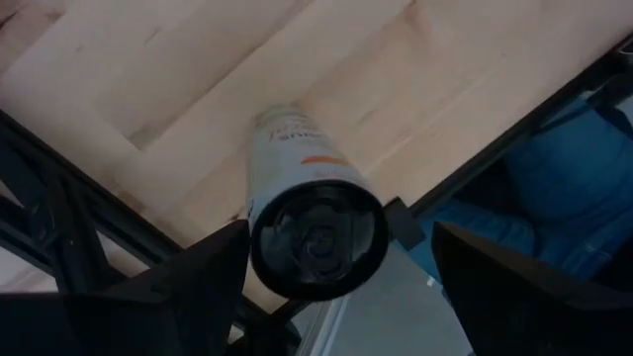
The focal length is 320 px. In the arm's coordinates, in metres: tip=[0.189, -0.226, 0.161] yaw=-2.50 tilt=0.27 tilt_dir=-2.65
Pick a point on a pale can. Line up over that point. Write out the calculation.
Pale can: at (301, 188)
Where the gripper would land: (335, 217)
Gap right in the picture: about -0.013 m
Gap up in the picture: about 0.013 m
Picture right, in the arm's axes = (cos(yaw), sin(yaw)) = (cos(-2.50), sin(-2.50)) = (-0.801, -0.598)
Picture up, in the arm's axes = (-sin(yaw), cos(yaw)) = (0.598, -0.801)
Move = gap right * picture right + gap up * picture up = -0.013 * (-0.801, -0.598) + 0.013 * (0.598, -0.801) = (0.018, -0.003) m
Goal = tip + move = (0.189, -0.226) + (0.018, -0.003) = (0.207, -0.229) m
Distance to move = sqrt(0.018^2 + (-0.003)^2) = 0.018 m
Lined up already (within 0.02 m)? 0.018 < 0.02, so yes
